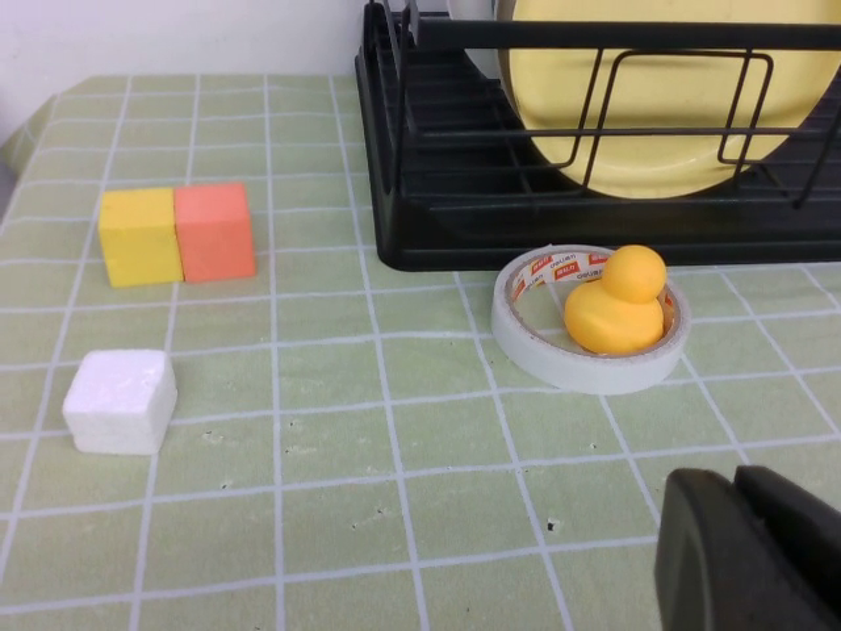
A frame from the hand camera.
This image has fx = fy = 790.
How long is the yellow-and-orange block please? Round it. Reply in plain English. Estimated 7 centimetres.
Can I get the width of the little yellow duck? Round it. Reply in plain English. It measures about 4 centimetres.
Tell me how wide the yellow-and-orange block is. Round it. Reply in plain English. 5 centimetres
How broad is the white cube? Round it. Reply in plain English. Something like 4 centimetres.
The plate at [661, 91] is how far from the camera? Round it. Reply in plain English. The camera is 46 centimetres from the plate at [661, 91].
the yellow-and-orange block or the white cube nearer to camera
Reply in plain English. The white cube is closer to the camera.
